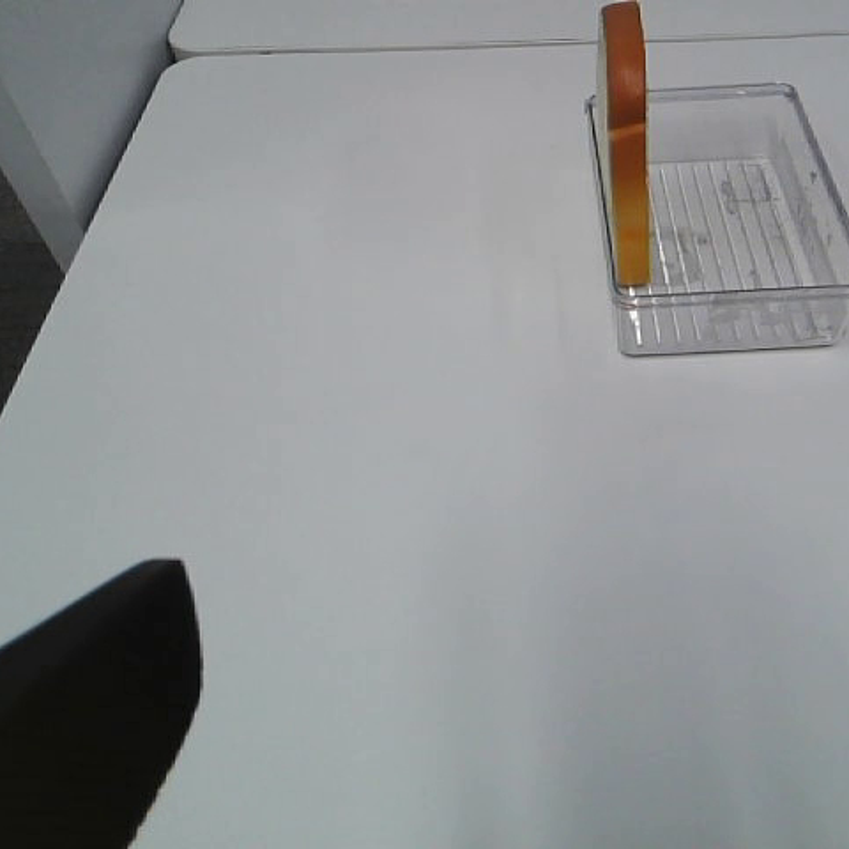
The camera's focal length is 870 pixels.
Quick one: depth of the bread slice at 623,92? 43.5 cm
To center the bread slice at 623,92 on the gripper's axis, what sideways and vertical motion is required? right by 4.3 cm, up by 5.4 cm
